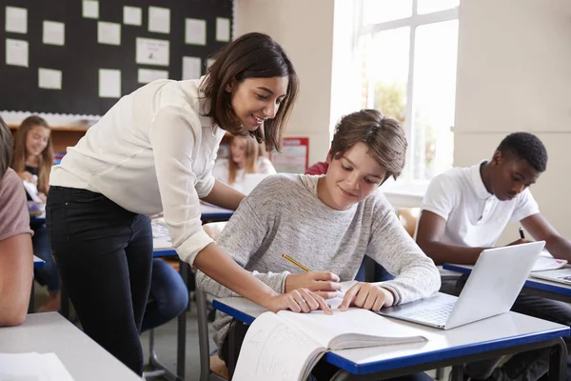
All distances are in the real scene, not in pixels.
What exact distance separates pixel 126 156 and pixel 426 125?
11.0 feet

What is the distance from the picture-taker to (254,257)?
174 cm

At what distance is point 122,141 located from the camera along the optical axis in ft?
5.22

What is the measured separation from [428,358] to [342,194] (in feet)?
2.13

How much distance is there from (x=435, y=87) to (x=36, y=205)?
9.04 ft

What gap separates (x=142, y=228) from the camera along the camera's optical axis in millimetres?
1761

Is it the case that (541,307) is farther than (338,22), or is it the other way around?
(338,22)

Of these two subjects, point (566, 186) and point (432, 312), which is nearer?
point (432, 312)

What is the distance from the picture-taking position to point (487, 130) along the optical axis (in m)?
3.77

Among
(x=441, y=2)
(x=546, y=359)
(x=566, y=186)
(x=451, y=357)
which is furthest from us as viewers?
(x=441, y=2)

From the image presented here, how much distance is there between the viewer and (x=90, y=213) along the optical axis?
158cm

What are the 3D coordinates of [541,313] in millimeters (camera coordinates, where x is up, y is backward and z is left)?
(-477, -2465, -993)

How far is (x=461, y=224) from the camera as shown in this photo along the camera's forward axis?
2.78 m

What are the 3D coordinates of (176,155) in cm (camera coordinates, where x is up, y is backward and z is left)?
(8, -140, 24)

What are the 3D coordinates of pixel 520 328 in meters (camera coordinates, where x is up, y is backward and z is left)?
(-0.30, -1.38, -0.51)

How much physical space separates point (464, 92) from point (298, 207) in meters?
2.49

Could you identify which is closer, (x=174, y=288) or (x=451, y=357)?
(x=451, y=357)

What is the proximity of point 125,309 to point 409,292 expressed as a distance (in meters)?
0.71

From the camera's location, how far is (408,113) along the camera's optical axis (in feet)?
15.5

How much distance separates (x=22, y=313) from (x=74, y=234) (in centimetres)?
37

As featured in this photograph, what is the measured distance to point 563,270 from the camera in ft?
7.52

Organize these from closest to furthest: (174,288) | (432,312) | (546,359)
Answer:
(432,312) < (546,359) < (174,288)

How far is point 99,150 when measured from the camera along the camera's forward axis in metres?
1.61
